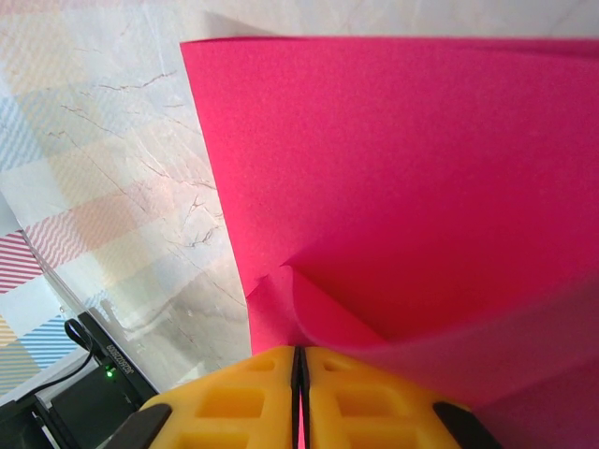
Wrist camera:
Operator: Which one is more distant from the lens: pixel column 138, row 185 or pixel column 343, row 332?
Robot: pixel column 138, row 185
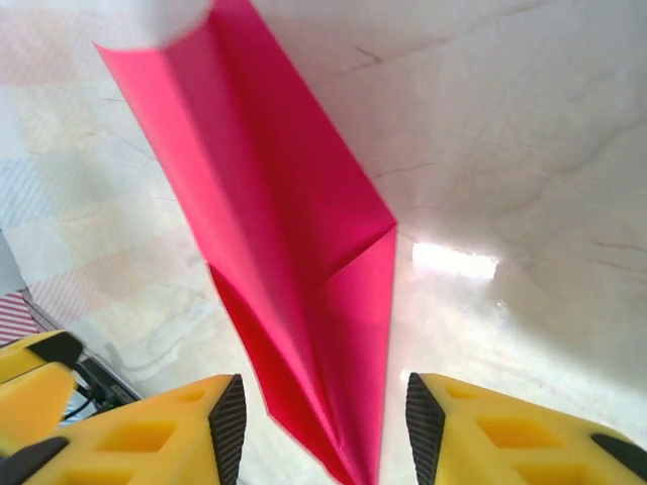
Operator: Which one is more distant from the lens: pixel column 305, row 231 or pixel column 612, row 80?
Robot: pixel column 305, row 231
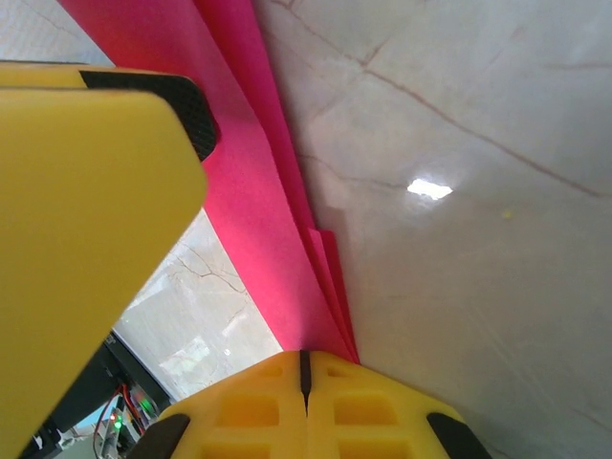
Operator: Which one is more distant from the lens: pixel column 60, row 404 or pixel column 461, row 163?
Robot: pixel column 60, row 404
